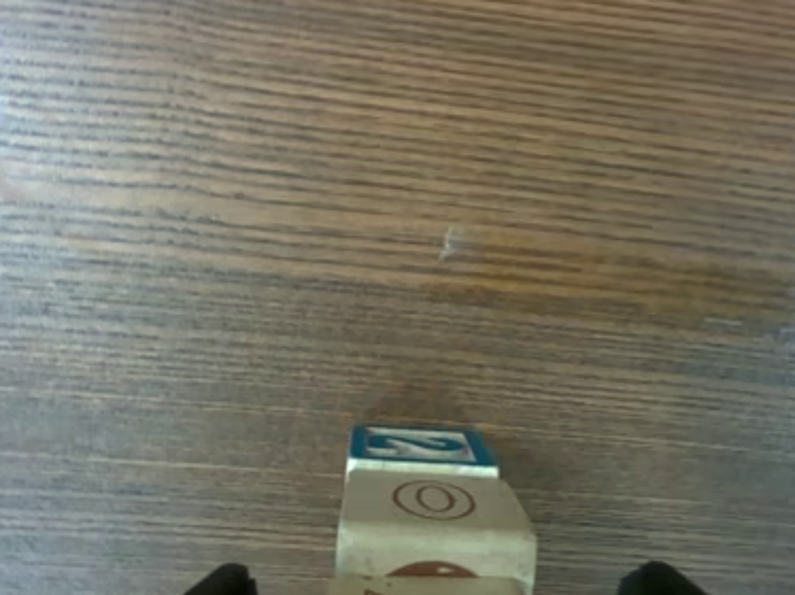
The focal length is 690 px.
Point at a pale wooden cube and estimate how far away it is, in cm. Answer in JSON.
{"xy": [436, 525], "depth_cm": 10.4}
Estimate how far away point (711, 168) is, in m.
0.159
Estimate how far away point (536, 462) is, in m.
0.165
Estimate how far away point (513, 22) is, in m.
0.151
